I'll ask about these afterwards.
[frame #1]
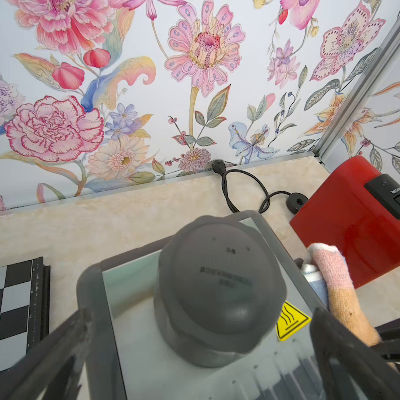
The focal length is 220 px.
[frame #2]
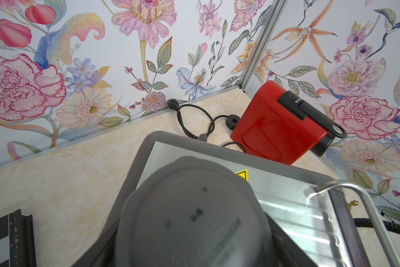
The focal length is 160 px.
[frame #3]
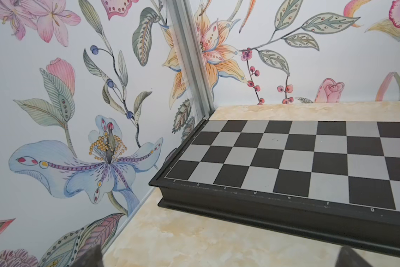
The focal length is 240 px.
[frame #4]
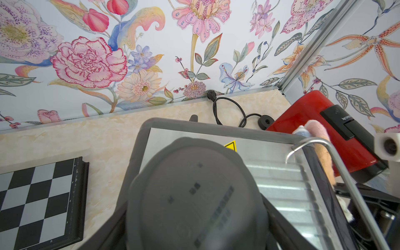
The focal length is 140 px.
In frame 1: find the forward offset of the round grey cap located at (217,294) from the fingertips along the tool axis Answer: 15 millimetres
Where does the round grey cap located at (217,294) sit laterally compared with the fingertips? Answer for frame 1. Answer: Right by 7 millimetres
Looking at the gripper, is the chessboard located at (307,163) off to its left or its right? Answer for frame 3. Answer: Right
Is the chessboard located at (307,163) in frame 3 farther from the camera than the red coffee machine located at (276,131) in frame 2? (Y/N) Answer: N
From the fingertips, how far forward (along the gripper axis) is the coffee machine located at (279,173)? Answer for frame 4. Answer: 37 millimetres
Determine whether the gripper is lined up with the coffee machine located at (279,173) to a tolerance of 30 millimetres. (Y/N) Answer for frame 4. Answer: N
